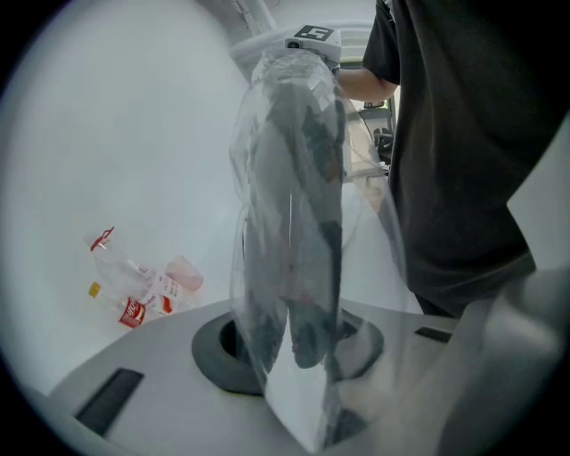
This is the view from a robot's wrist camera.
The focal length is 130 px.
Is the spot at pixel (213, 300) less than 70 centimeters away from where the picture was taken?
Yes.

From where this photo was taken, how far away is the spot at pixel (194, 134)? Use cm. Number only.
44.3

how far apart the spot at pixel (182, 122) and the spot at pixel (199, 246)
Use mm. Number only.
501

